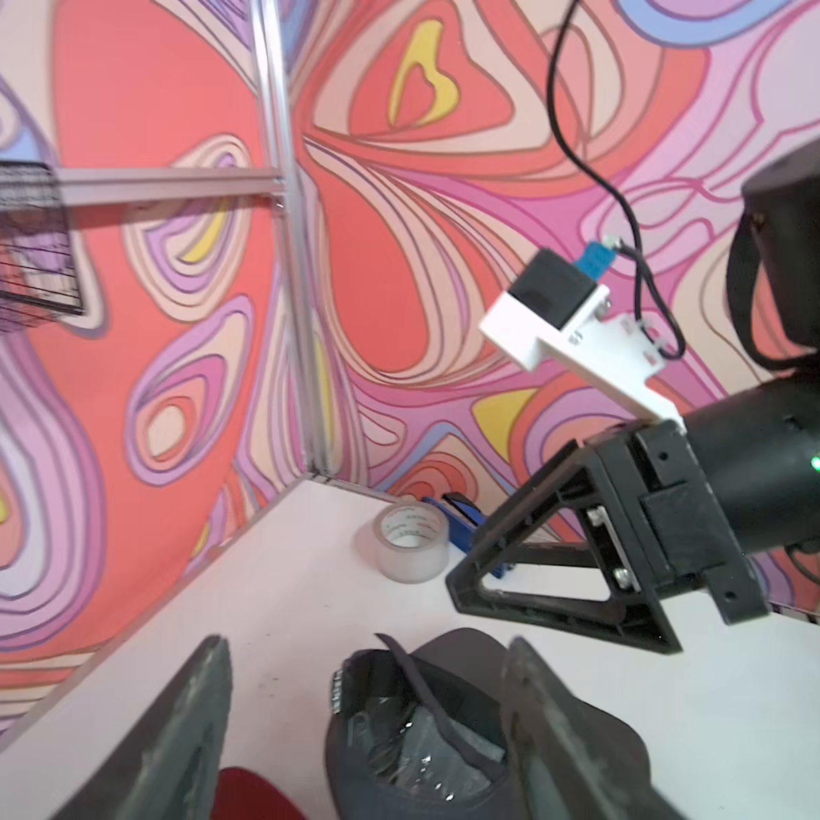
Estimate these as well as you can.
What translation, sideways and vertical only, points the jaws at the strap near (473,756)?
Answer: 7.5 cm right; 24.0 cm down.
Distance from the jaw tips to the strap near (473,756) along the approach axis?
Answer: 10.8 cm.
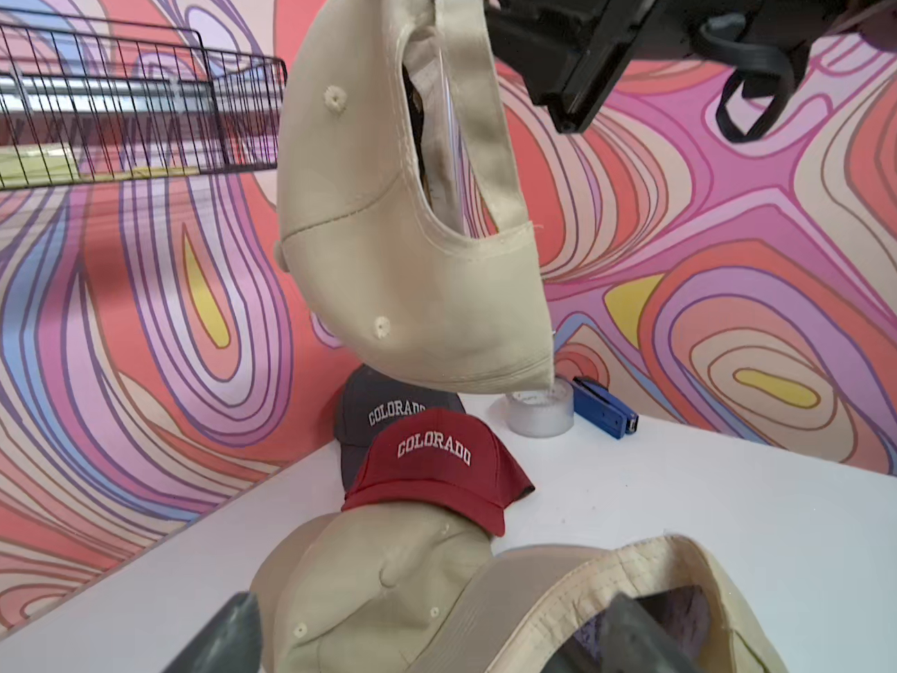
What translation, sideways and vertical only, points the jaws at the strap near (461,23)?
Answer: 1.3 cm right; 11.2 cm up.
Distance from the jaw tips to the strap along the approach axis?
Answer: 13.4 cm.
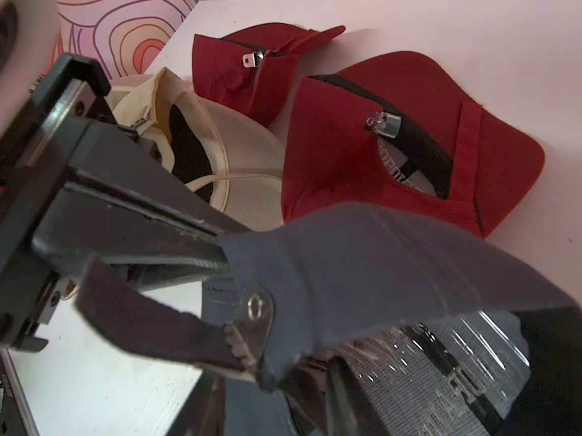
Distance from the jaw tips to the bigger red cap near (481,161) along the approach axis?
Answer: 22.0 cm.
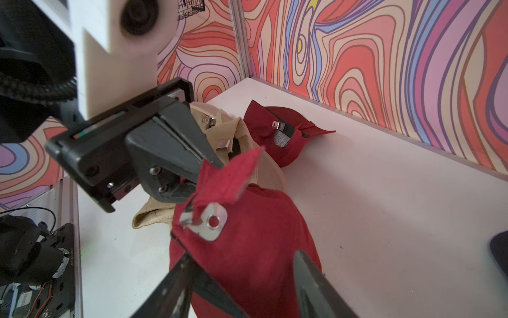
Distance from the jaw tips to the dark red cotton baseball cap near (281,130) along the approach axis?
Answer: 38.5 cm.
